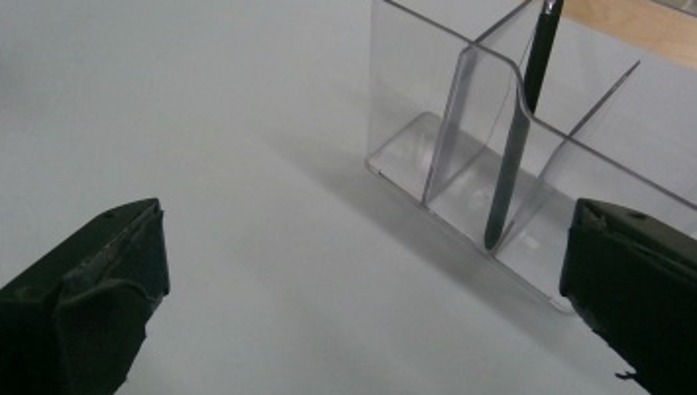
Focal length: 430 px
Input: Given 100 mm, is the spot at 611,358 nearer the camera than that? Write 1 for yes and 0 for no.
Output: 0
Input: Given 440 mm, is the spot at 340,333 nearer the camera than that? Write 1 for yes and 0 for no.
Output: 1
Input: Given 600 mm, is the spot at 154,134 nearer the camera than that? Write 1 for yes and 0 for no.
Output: 1
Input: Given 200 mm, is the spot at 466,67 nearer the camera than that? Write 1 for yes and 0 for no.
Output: 1
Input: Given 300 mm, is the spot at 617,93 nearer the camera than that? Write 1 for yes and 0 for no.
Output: 1
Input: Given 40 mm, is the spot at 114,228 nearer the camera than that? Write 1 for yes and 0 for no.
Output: 0
